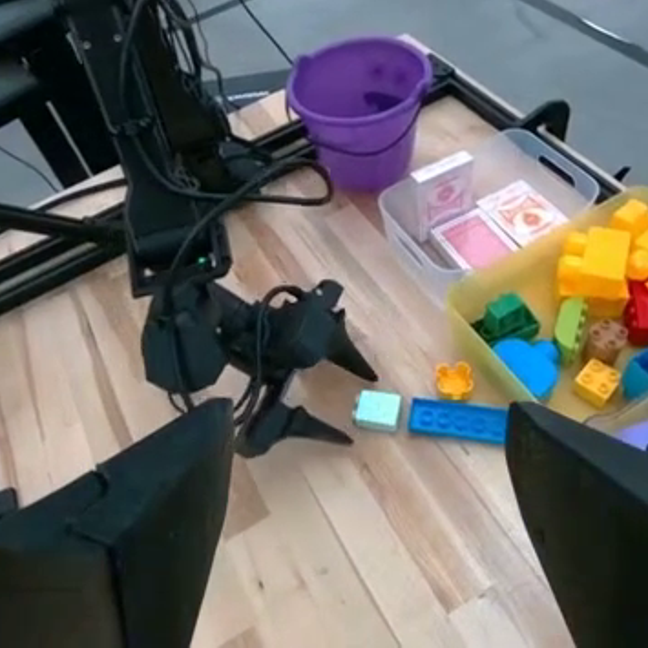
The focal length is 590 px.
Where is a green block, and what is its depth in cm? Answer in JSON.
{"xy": [574, 309], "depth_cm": 56.9}
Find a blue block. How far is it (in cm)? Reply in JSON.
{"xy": [528, 358], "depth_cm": 54.6}
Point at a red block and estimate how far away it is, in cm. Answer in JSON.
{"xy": [641, 309], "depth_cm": 55.4}
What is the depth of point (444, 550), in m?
0.493
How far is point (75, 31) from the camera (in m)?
0.417
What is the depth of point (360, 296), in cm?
66.2
